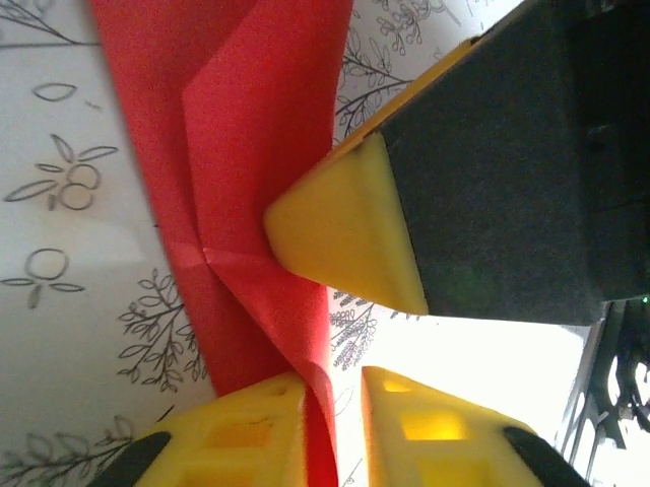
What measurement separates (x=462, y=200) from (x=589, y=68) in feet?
0.10

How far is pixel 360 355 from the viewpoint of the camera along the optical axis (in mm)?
117

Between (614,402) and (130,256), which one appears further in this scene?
(614,402)

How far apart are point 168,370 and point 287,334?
26 mm

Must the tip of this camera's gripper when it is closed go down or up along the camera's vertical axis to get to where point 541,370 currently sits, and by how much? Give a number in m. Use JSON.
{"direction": "down", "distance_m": 0.033}

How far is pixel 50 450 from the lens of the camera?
6.6cm

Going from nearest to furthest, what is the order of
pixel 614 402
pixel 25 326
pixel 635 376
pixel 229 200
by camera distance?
pixel 25 326 < pixel 229 200 < pixel 614 402 < pixel 635 376

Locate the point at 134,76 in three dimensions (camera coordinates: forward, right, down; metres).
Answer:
(0.078, -0.039, -0.033)

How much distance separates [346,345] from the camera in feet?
0.37

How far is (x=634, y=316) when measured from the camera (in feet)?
0.99

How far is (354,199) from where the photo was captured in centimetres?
7.1

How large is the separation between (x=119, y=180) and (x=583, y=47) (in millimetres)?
85

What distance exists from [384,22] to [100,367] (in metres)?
0.13

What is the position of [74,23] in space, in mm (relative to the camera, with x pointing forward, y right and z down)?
(73, -47, -41)

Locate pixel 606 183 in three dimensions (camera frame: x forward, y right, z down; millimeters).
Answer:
(69, 49, -11)

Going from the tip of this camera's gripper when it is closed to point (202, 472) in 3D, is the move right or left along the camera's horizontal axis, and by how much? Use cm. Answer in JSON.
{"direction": "left", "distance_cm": 2.1}

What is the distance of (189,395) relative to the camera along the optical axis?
82mm

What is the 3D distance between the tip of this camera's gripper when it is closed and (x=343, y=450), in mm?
29

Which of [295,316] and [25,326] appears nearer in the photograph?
[25,326]

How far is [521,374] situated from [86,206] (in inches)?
7.70

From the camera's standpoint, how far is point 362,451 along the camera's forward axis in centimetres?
11.5

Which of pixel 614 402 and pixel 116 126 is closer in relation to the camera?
pixel 116 126

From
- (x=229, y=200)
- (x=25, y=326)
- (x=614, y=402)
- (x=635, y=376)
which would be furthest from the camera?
(x=635, y=376)

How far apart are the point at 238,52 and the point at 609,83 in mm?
74

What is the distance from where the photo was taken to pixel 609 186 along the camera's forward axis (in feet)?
0.23

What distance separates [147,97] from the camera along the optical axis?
0.260 feet

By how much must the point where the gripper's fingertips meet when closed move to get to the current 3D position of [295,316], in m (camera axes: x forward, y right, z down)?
(0.000, -0.010, -0.017)
